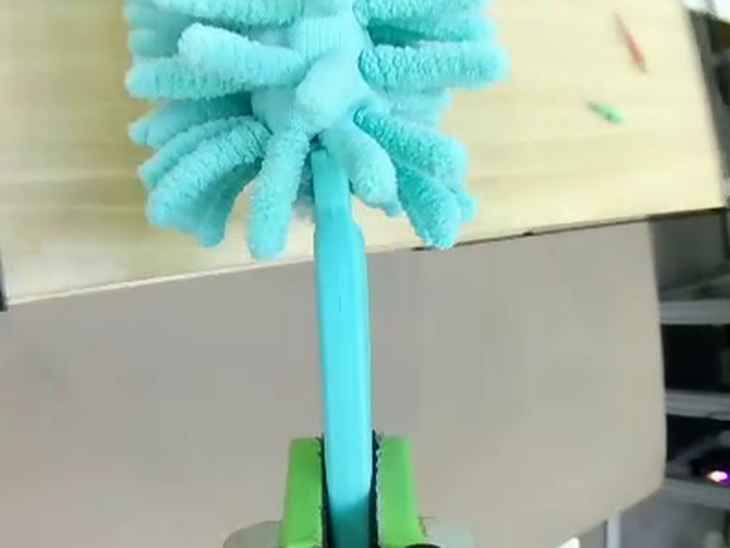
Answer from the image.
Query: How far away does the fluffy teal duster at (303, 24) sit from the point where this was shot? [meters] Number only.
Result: 0.115
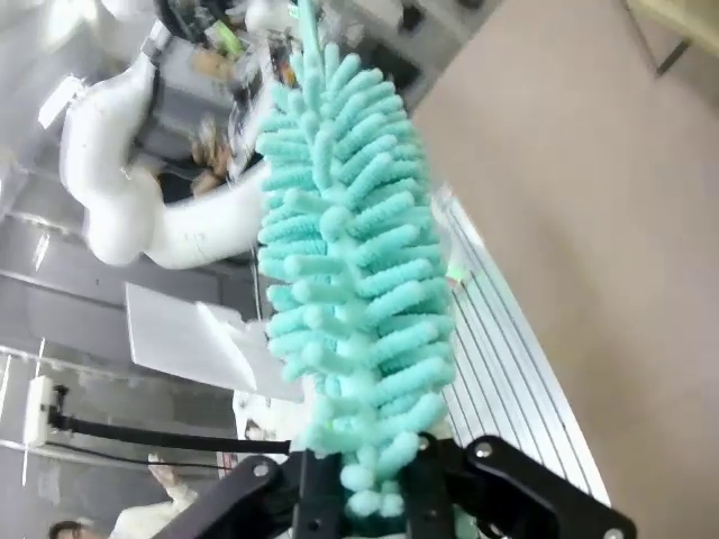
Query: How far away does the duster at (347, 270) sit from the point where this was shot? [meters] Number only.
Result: 0.118
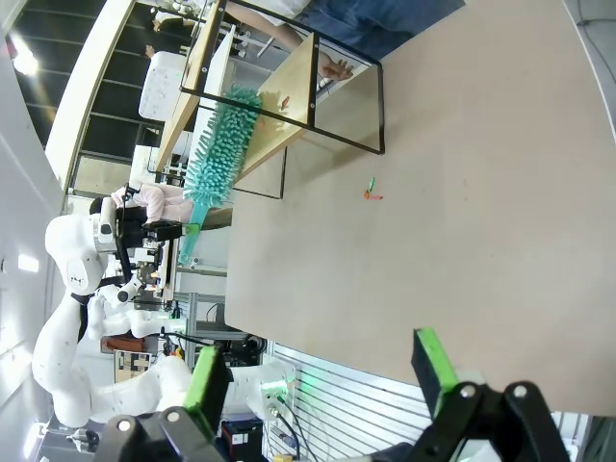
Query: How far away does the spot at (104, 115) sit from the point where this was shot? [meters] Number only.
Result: 5.008
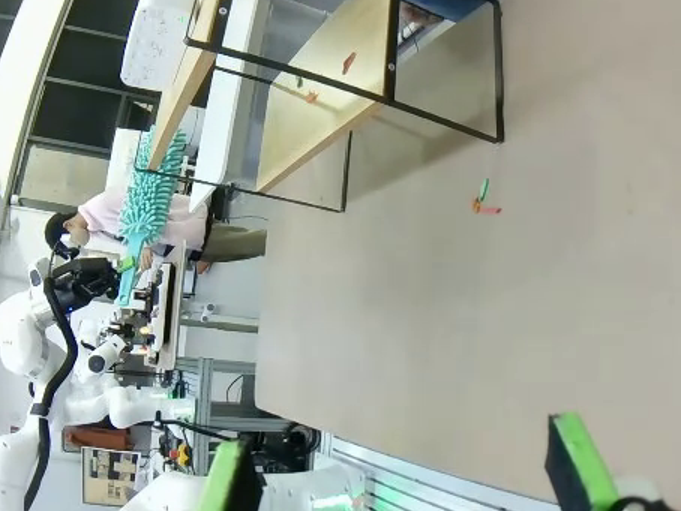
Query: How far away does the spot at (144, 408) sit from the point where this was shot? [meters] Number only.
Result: 2.365
